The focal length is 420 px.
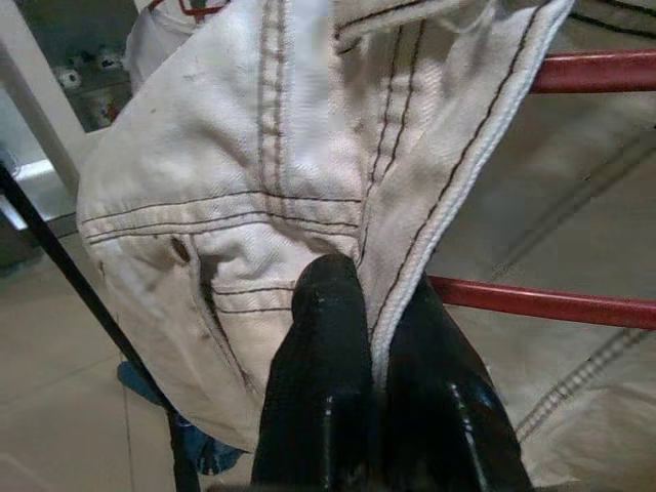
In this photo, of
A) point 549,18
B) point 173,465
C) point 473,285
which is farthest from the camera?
point 173,465

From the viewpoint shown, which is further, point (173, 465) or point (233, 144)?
point (173, 465)

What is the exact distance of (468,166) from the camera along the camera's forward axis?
0.066m

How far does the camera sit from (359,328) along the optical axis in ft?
0.200

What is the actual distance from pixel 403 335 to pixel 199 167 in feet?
0.256

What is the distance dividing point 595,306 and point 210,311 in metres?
0.105

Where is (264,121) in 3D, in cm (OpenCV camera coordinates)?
(-1.7, -3.1, 10.2)

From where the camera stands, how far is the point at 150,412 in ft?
3.128

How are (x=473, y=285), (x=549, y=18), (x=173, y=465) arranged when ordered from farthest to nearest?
(x=173, y=465), (x=473, y=285), (x=549, y=18)

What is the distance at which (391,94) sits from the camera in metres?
0.088

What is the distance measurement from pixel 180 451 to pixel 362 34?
0.987 meters

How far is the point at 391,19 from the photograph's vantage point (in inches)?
3.22

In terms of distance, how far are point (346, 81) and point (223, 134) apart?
0.113 ft

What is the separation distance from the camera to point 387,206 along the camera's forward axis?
77 millimetres

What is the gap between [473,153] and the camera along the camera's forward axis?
0.066 metres

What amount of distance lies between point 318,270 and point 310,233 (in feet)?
0.111

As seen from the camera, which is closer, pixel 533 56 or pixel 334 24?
pixel 533 56

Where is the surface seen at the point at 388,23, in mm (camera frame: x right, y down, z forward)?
(11, -45, 82)

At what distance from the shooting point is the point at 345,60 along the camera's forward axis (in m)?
0.095

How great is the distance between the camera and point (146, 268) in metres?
0.127

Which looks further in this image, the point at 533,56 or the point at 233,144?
the point at 233,144

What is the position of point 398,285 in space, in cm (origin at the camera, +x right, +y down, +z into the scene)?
(1.0, 0.6, 6.7)

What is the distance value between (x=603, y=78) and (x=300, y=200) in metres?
0.066
